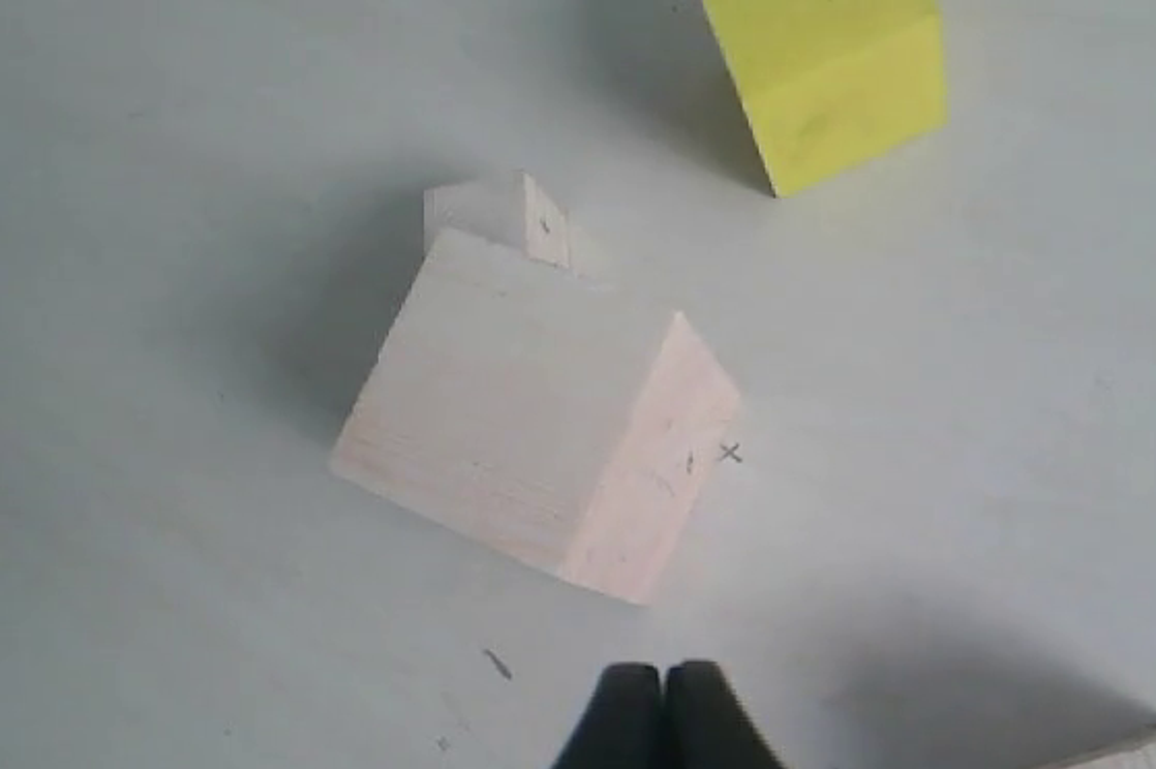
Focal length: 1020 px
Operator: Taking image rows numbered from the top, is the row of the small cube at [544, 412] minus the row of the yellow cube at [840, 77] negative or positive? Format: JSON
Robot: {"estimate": "positive"}
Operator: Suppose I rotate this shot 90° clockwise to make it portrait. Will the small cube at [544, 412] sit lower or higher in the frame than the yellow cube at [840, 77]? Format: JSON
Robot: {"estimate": "higher"}
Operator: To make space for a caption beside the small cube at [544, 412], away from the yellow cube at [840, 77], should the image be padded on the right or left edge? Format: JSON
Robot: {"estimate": "left"}
